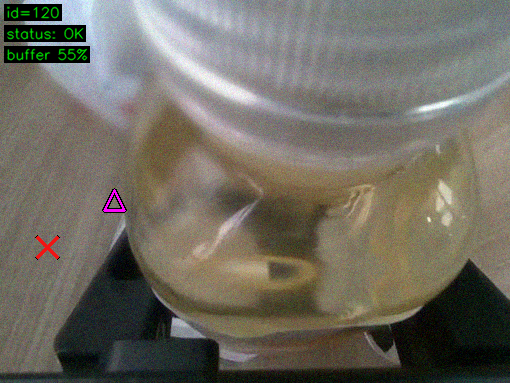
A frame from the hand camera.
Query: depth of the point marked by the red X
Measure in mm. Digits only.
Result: 210
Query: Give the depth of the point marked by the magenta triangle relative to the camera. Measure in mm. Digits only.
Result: 248
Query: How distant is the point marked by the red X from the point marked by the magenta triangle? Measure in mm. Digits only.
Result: 54
